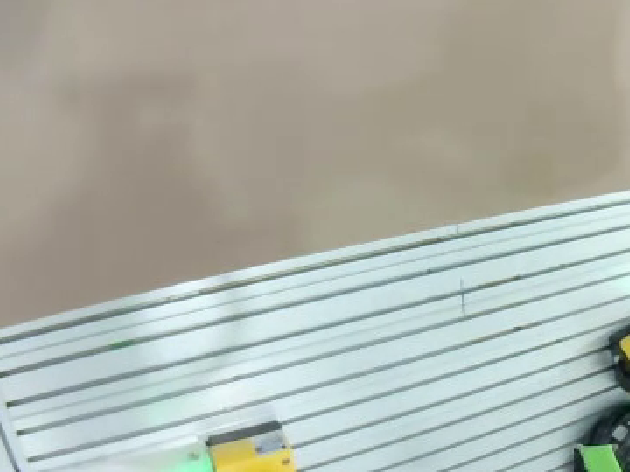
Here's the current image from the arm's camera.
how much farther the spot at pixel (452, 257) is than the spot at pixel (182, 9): 24.2 cm
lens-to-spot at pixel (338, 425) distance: 63.8 cm
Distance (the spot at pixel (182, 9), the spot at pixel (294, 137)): 11.5 cm
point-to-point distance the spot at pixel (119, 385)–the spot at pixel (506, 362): 41.5 cm
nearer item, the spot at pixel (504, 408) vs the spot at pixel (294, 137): the spot at pixel (294, 137)
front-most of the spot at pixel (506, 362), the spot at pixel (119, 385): the spot at pixel (119, 385)
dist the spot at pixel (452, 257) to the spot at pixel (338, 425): 21.0 cm
